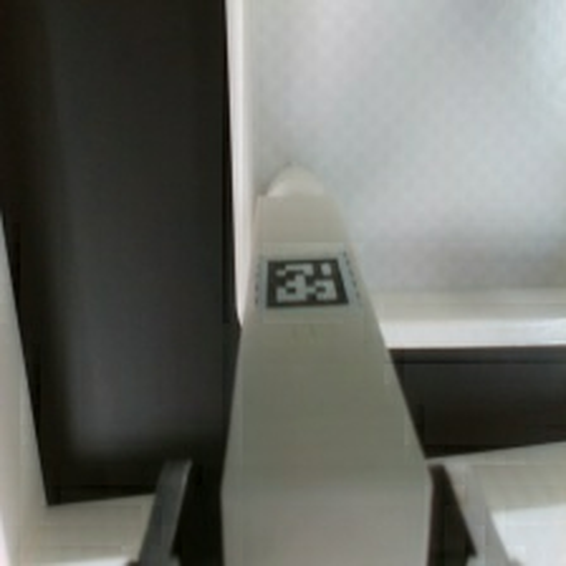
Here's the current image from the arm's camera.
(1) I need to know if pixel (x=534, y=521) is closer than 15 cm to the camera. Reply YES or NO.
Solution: NO
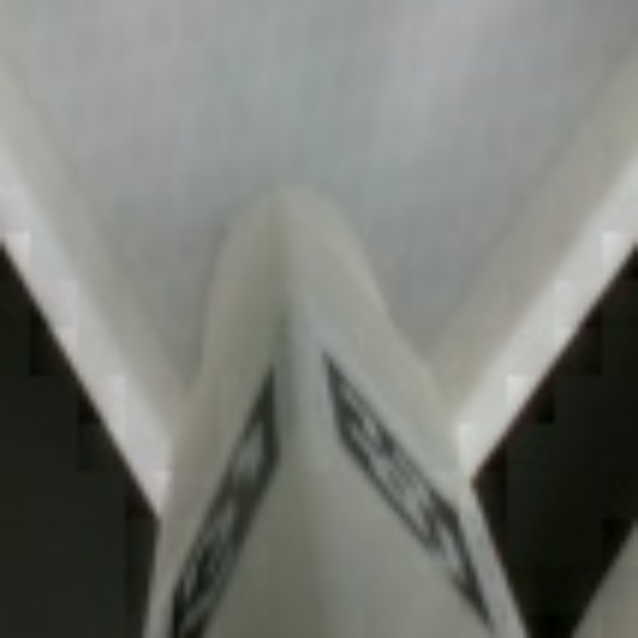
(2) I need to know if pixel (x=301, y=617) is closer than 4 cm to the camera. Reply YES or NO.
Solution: NO
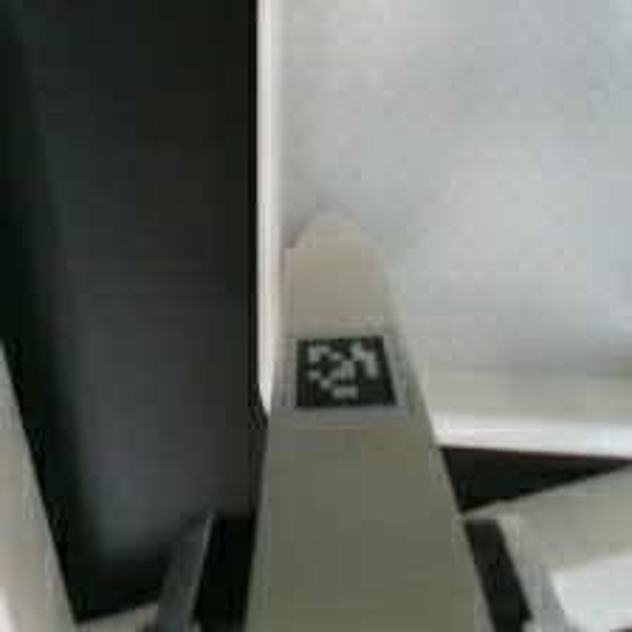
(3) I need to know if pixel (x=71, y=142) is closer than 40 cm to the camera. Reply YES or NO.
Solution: YES
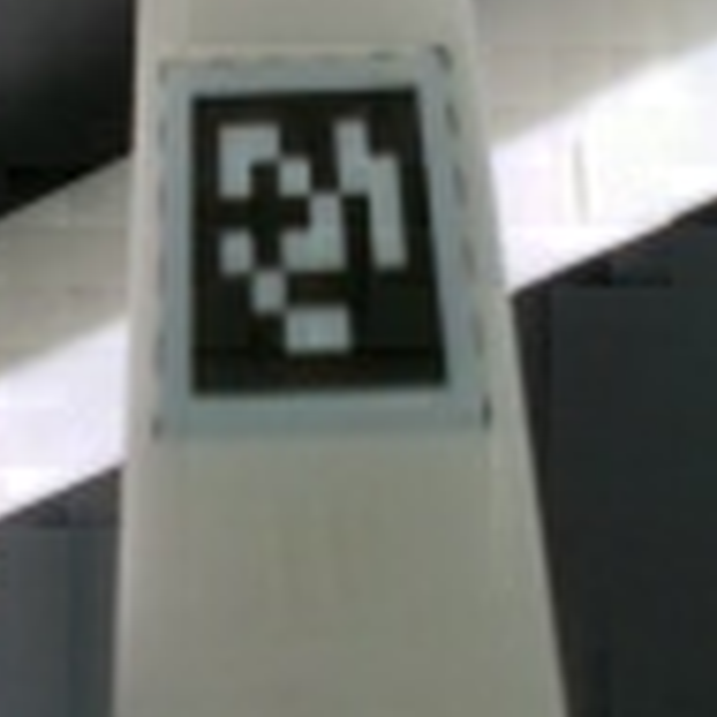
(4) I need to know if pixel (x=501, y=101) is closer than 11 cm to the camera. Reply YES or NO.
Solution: NO
